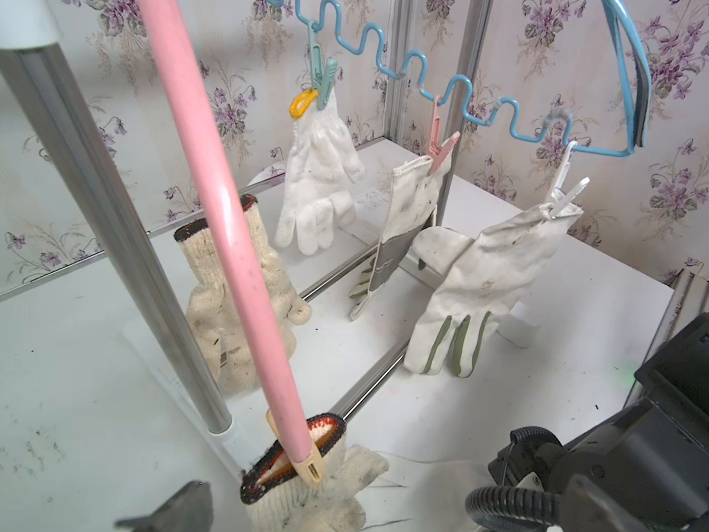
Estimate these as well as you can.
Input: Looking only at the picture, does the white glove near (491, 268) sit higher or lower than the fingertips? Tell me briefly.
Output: In the picture, the white glove near (491, 268) appears higher than the fingertips.
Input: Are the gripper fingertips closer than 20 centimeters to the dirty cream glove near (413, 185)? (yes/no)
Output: No.
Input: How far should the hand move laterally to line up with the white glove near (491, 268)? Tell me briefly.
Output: About 12 centimeters right.
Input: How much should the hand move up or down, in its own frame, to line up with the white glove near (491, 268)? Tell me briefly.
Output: It's 7 centimeters down.
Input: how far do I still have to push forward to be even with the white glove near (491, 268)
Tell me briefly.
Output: The white glove near (491, 268): 31 centimeters.
